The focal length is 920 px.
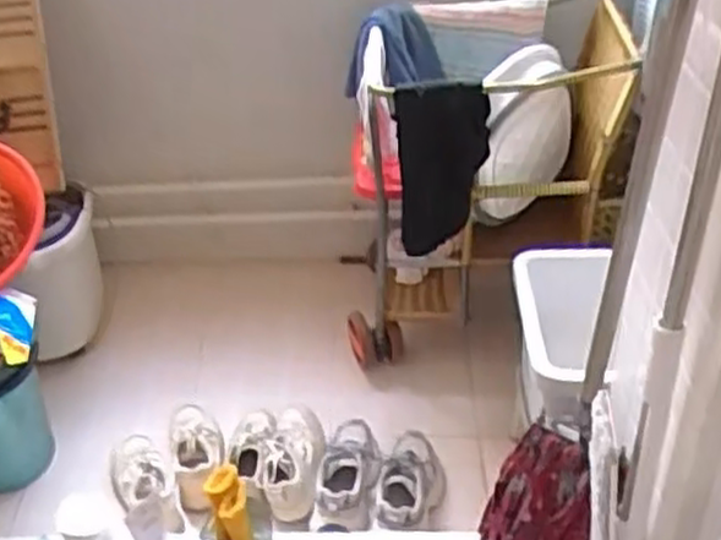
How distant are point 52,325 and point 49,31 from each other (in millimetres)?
556

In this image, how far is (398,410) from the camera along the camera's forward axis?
1.681 metres

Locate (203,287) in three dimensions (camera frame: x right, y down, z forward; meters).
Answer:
(-0.301, 0.033, 1.751)

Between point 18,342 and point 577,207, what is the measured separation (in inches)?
34.53

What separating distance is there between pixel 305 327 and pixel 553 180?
0.555 meters

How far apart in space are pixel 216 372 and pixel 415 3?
927mm

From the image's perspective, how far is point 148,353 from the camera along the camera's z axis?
1.814 metres

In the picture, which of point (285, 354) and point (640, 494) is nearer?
point (640, 494)

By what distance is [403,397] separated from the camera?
1675 millimetres

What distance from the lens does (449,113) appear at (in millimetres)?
1135

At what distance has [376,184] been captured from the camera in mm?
1439

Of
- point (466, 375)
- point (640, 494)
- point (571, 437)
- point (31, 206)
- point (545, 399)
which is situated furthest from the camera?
point (466, 375)

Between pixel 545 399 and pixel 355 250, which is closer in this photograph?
pixel 545 399

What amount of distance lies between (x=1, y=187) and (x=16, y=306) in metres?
0.190

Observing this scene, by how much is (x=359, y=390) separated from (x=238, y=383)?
0.242 meters

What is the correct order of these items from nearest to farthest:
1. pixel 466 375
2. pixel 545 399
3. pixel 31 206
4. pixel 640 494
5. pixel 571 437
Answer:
pixel 640 494, pixel 571 437, pixel 545 399, pixel 31 206, pixel 466 375

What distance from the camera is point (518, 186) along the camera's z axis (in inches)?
53.93

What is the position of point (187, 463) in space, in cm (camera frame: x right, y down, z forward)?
(-28.9, 32.3, 152.4)

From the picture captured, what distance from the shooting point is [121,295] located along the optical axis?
182.2 centimetres

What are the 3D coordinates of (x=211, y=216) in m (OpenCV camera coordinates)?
(-0.268, -0.097, 1.634)

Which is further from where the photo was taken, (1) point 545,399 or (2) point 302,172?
(2) point 302,172

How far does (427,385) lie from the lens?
1.658 meters

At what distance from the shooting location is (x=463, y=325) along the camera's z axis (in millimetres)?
1599
